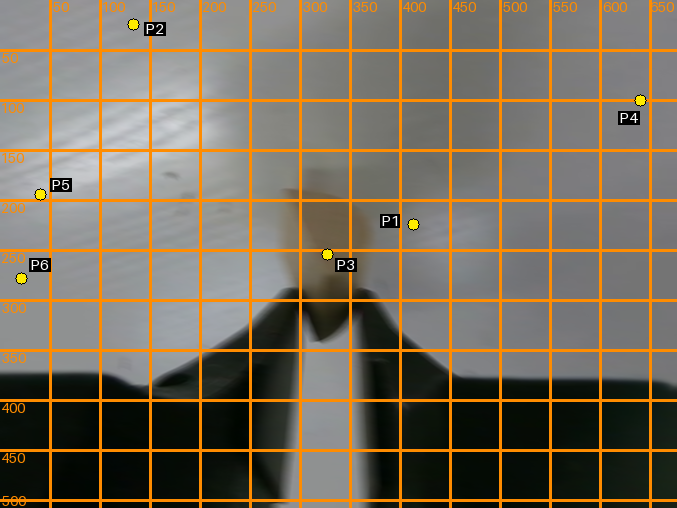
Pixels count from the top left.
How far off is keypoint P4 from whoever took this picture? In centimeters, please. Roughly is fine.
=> 16 centimeters
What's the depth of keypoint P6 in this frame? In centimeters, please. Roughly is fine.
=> 17 centimeters
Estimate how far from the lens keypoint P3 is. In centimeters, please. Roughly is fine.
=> 13 centimeters
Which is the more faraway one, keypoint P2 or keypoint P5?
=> keypoint P5
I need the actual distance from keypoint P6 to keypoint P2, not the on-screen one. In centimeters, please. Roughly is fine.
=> 11 centimeters
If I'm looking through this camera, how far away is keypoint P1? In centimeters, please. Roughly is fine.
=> 17 centimeters
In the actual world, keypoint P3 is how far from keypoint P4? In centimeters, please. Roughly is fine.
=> 13 centimeters
